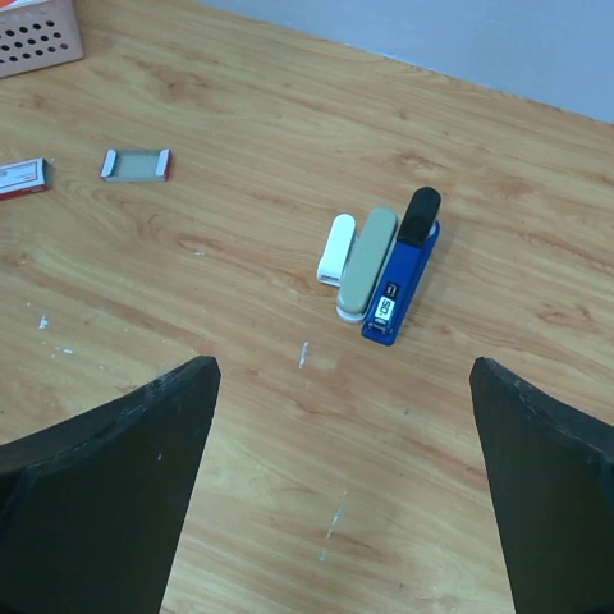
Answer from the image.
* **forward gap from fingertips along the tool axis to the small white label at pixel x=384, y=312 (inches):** 7.8
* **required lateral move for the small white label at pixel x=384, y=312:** right
